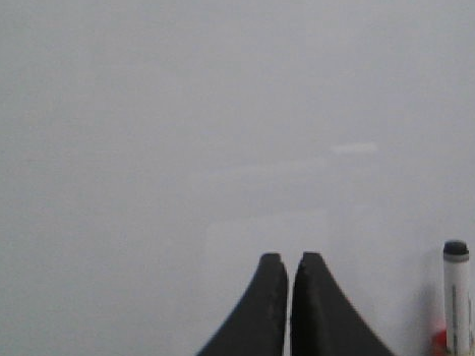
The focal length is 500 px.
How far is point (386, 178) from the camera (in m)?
0.304
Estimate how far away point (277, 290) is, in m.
0.093
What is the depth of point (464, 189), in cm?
32.1
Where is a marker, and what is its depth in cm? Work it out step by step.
Position in the image: (458, 324)
Edges: (446, 325), (472, 325)
Size in pixels = 472 - 446 = 26 px
Actual size: about 1.5 cm
Depth = focal length * actual size / size in pixels = 500 * 1.5 / 26 = 28.8 cm
